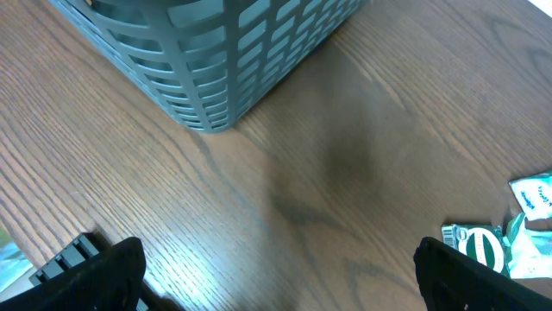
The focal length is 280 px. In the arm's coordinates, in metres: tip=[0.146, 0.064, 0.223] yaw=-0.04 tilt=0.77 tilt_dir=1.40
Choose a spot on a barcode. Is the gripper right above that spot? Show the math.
Barcode: pixel (447, 230)
Spot straight below the gripper: (249, 247)
Gap right in the image ~ 0.238 m
Gap up in the image ~ 0.022 m
Image right, in the arm's axes = (cos(yaw), sin(yaw)) = (cos(-0.04), sin(-0.04)) = (0.999, -0.040)
Image up, in the arm's axes = (-sin(yaw), cos(yaw)) = (0.040, 0.999)
Move = gap right * image right + gap up * image up = 0.238 * (0.999, -0.040) + 0.022 * (0.040, 0.999) = (0.239, 0.012) m
Goal = tip + move = (0.146, 0.064) + (0.239, 0.012) = (0.385, 0.076) m
Length of the move = sqrt(0.239**2 + 0.012**2) = 0.239 m
Lined up (within 0.02 m)? 0.239 >= 0.02, so no
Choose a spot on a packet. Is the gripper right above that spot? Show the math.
Packet: pixel (476, 240)
Spot straight below the gripper: (249, 247)
Gap right in the image ~ 0.266 m
Gap up in the image ~ 0.010 m
Image right, in the arm's axes = (cos(yaw), sin(yaw)) = (cos(-0.04), sin(-0.04)) = (0.999, -0.040)
Image up, in the arm's axes = (-sin(yaw), cos(yaw)) = (0.040, 0.999)
Move = gap right * image right + gap up * image up = 0.266 * (0.999, -0.040) + 0.010 * (0.040, 0.999) = (0.266, -0.001) m
Goal = tip + move = (0.146, 0.064) + (0.266, -0.001) = (0.412, 0.063) m
Length of the move = sqrt(0.266**2 + (-0.001)**2) = 0.266 m
Lined up (within 0.02 m)? 0.266 >= 0.02, so no
